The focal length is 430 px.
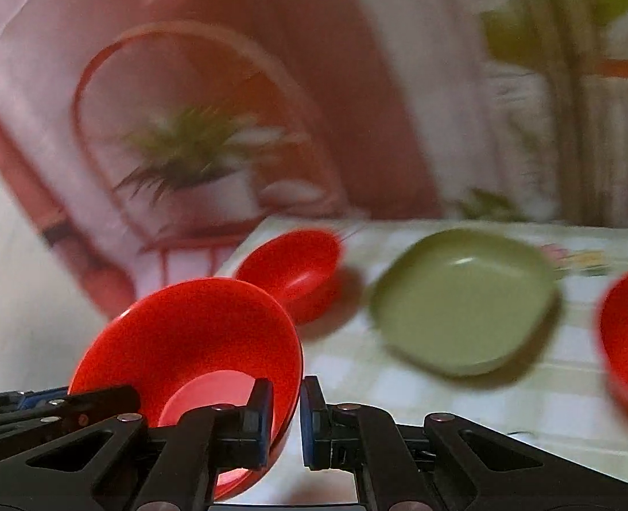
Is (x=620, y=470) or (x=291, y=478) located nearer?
(x=620, y=470)

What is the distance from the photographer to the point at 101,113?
0.551 meters

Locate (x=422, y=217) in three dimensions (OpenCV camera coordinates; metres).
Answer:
(0.137, -0.049, 0.528)

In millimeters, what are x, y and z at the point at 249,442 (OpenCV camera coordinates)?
(-14, 43, 91)

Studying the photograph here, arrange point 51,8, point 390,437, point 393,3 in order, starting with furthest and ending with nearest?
point 51,8
point 393,3
point 390,437

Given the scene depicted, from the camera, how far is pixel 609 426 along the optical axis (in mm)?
216

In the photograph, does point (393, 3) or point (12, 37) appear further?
point (12, 37)

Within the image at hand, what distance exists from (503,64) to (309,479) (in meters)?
0.387

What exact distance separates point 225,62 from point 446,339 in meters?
0.371

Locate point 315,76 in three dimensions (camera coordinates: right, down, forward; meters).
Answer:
(0.004, -0.191, 0.432)

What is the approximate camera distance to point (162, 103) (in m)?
0.513

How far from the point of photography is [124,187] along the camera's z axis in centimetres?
66.2

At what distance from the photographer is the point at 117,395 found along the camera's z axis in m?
0.165

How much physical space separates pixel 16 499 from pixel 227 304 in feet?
0.461

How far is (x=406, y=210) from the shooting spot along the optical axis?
1.746 ft

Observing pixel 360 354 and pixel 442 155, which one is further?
pixel 442 155

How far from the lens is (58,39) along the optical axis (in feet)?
1.528

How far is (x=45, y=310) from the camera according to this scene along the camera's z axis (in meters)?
0.992

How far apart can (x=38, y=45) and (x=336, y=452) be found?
0.665 m

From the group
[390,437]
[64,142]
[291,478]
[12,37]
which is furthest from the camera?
[64,142]

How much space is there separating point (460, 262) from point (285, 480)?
242 mm

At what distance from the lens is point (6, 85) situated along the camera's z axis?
551mm

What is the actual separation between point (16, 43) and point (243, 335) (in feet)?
2.086
